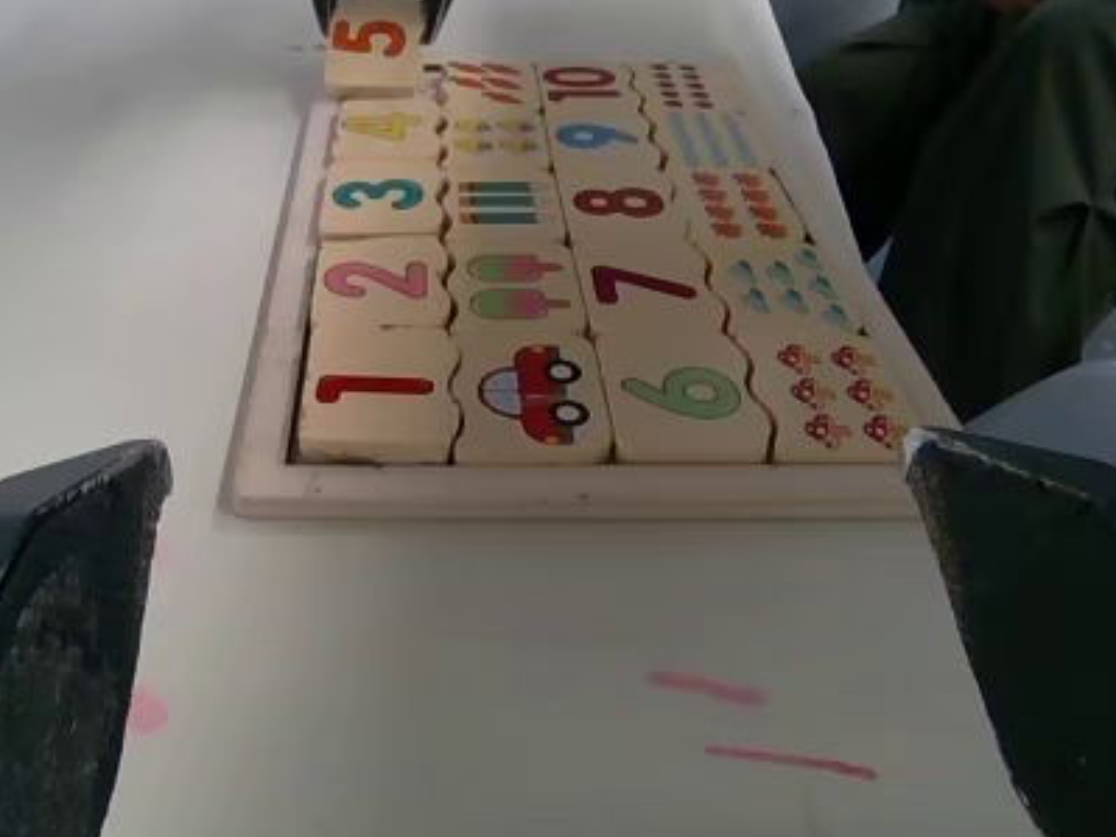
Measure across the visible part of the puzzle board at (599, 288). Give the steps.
True size ≈ 12.9 cm
Endpoints: (268, 286), (872, 291)
Size in the image = √((872 − 268)² + (291 − 286)²) = 604 px
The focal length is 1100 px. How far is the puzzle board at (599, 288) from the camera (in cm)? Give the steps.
Distance from the camera = focal length × true size ÷ size in the image = 1100 × 12.9 ÷ 604 = 23.5 cm
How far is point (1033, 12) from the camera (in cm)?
91.4
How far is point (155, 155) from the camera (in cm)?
29.3
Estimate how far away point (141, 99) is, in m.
0.322
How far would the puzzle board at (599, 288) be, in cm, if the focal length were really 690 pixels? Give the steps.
Distance from the camera = focal length × true size ÷ size in the image = 690 × 12.9 ÷ 604 = 14.7 cm
